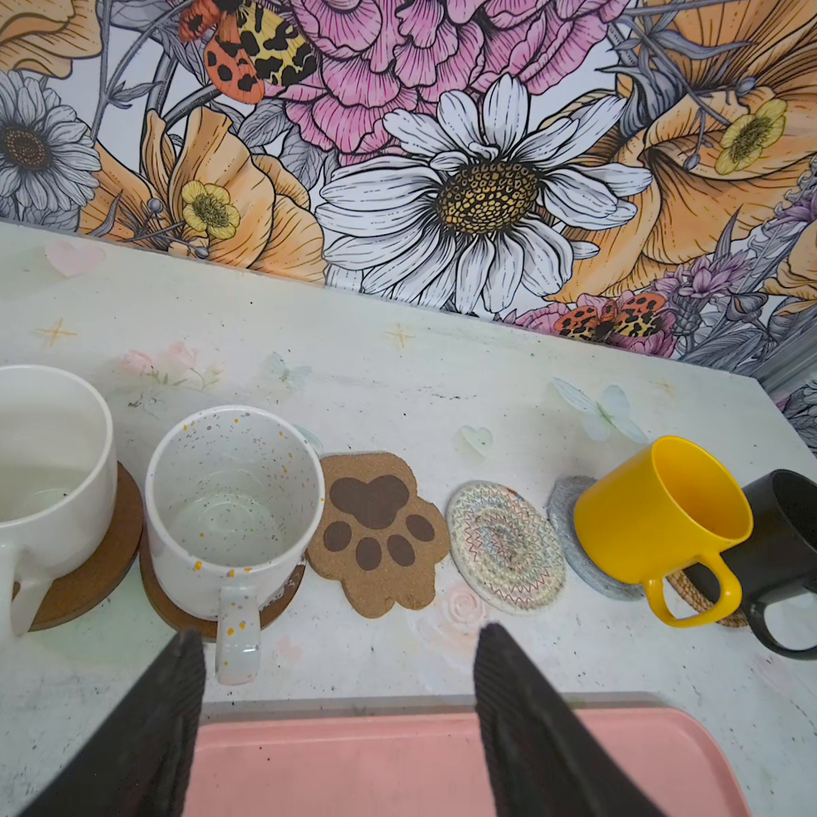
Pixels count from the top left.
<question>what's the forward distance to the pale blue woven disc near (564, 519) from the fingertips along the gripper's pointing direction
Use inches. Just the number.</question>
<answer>10.2</answer>
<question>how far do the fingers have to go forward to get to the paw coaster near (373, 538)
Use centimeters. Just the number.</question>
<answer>20.2</answer>
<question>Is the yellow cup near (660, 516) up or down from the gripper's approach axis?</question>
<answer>down</answer>
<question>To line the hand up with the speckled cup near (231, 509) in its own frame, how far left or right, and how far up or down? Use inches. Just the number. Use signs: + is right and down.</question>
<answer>(-2.9, 4.7)</answer>
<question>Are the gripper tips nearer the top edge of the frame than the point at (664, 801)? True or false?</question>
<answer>true</answer>
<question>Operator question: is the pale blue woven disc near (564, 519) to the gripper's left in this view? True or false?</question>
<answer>false</answer>
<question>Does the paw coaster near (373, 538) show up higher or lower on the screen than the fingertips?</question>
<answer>higher</answer>
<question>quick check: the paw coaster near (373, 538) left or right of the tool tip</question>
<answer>right</answer>
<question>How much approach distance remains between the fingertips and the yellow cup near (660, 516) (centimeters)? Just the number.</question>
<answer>19.2</answer>
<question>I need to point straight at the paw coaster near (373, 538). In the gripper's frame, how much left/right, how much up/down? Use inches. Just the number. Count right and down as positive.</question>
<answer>(1.0, 6.2)</answer>
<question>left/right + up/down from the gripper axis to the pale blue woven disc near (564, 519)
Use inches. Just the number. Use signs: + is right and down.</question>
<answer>(8.0, 7.6)</answer>
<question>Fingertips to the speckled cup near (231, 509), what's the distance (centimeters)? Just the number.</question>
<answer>23.3</answer>
